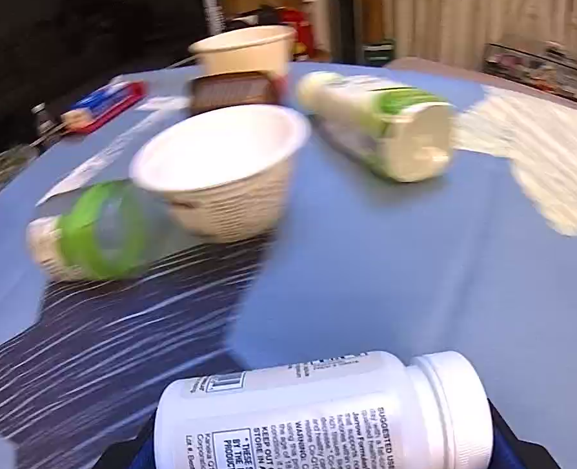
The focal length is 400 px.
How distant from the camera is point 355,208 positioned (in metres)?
0.235

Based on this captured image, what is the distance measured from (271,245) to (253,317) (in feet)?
0.161

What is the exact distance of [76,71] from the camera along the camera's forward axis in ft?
4.786

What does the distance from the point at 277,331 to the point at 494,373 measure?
9.8 centimetres

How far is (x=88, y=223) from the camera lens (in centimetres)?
18.5

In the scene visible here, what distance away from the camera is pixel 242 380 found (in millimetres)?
90

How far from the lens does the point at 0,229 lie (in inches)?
12.02

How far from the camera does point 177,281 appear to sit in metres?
0.210

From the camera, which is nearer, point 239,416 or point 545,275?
point 239,416

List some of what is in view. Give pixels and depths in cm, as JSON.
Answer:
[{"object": "white pill bottle", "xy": [322, 444], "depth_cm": 7.3}, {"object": "blue tablecloth", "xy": [457, 278], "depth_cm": 18.3}]

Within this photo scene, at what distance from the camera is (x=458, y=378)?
85 mm

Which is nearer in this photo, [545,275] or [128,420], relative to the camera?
[128,420]

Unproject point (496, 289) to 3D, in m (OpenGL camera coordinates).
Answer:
(0.102, -0.024, -0.175)

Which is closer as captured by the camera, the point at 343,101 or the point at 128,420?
the point at 128,420

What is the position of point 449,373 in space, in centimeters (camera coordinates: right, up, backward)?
(3.9, -3.3, -8.7)

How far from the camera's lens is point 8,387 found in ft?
0.557

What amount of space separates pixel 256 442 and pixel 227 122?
0.200m

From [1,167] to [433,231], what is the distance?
154.0 cm
